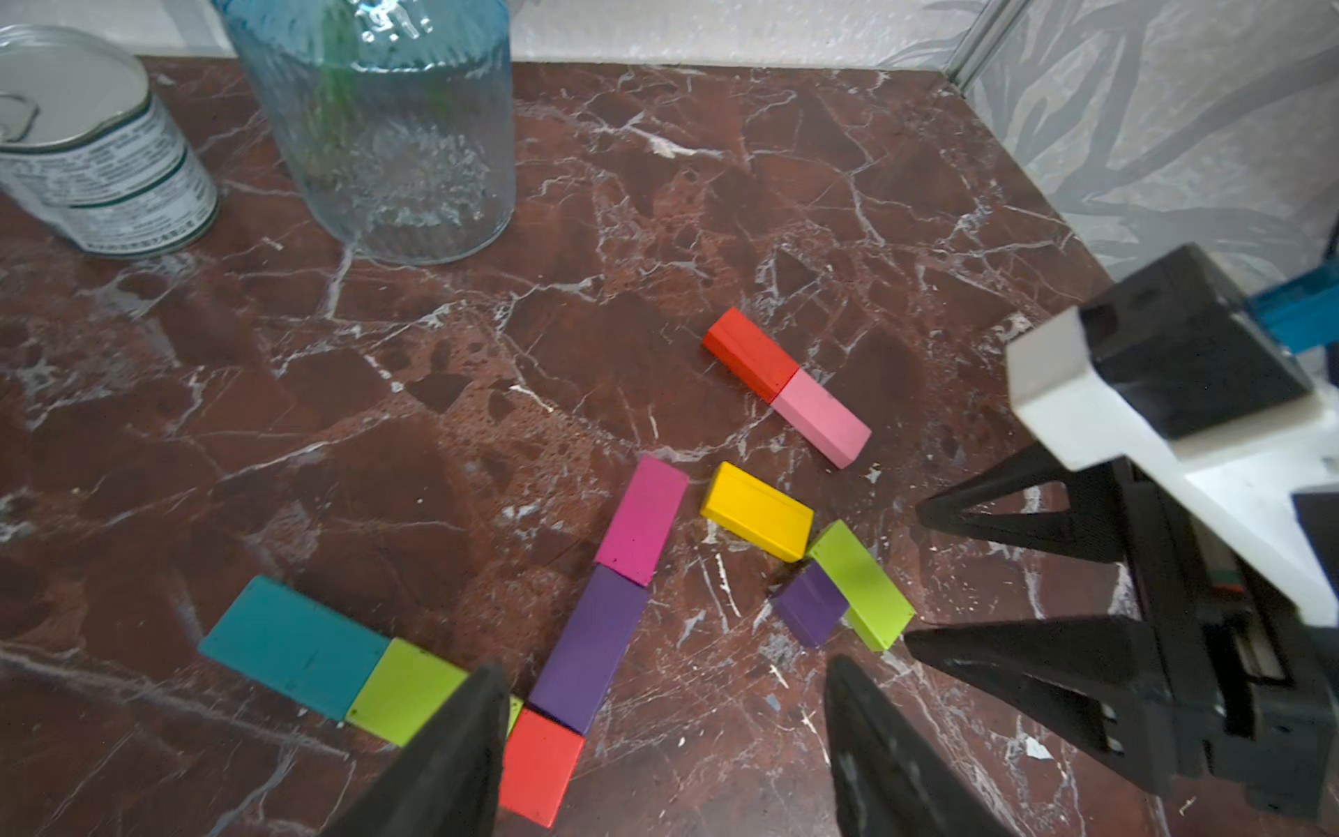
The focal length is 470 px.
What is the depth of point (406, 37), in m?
0.195
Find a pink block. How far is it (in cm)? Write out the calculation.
Location: (639, 530)
Edges: (620, 574), (670, 466)
Size in pixels = √((670 - 620)² + (574 - 466)²) = 119 px
Real size ≈ 5.9 cm
Depth = focal length · real size / size in pixels = 470 · 5.9 / 119 = 23.3 cm
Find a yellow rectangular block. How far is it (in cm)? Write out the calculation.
Location: (774, 521)
Edges: (710, 486), (807, 540)
Size in pixels = √((807 - 710)² + (540 - 486)²) = 111 px
Real size ≈ 6.1 cm
Depth = focal length · real size / size in pixels = 470 · 6.1 / 111 = 25.8 cm
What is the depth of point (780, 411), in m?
0.306
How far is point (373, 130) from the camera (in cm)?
21.4
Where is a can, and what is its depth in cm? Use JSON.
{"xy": [127, 210], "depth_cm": 22.6}
